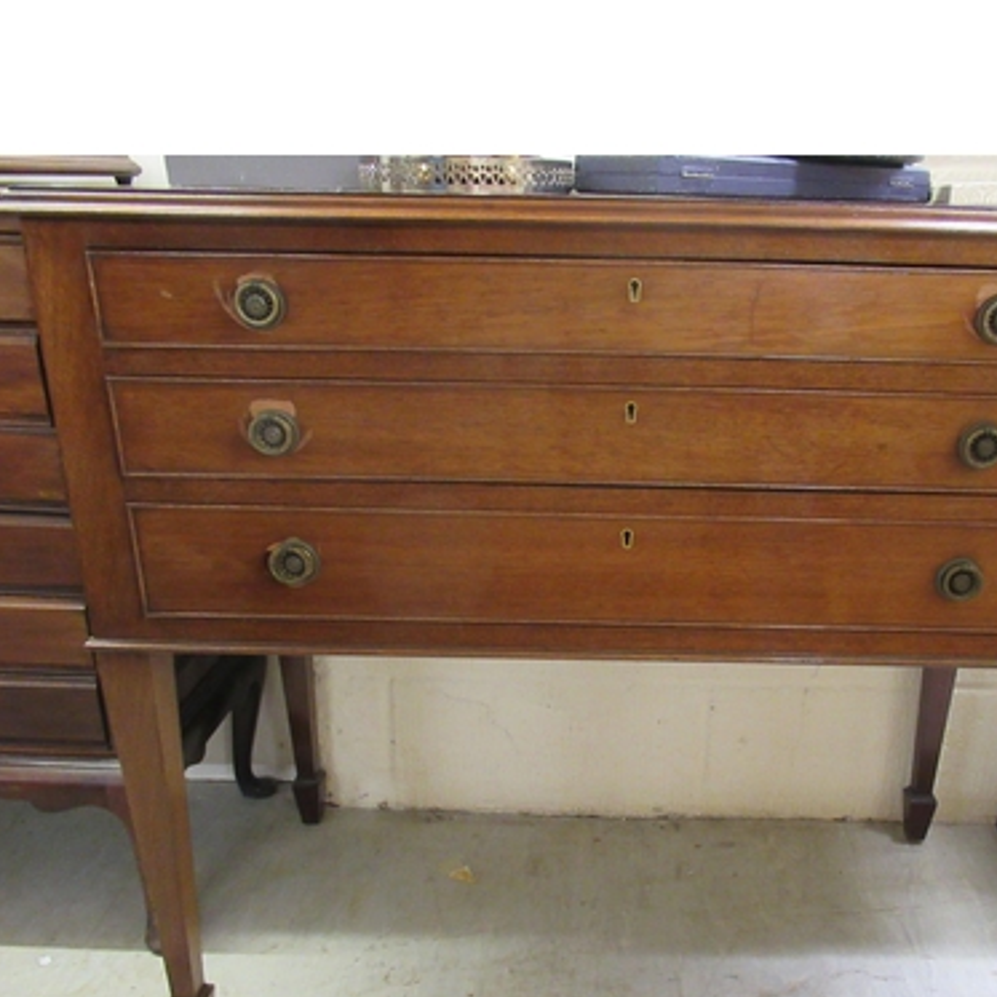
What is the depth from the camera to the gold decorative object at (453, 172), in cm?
91.7
